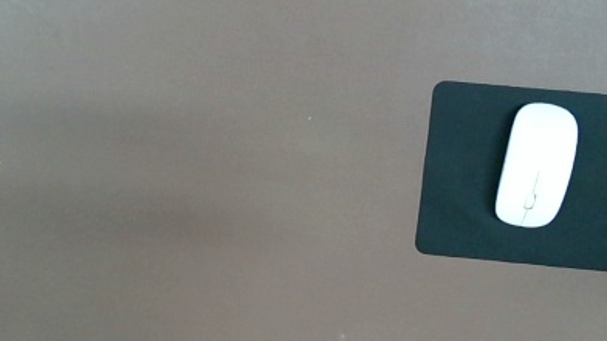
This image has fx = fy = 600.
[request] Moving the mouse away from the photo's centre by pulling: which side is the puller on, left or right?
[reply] right
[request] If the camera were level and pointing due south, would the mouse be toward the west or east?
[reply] west
